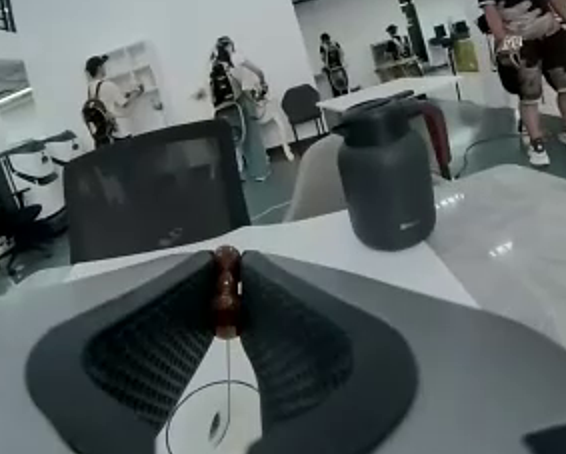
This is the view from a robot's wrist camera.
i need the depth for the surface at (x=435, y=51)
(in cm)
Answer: 453.2 cm
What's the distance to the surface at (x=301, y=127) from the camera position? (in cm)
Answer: 356.5 cm
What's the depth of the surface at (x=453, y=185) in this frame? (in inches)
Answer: 22.0 in
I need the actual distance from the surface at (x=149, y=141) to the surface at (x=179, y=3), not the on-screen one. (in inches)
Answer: 128.1 in
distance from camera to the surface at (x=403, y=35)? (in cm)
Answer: 459.2 cm
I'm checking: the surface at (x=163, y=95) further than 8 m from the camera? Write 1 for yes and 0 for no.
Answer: 0
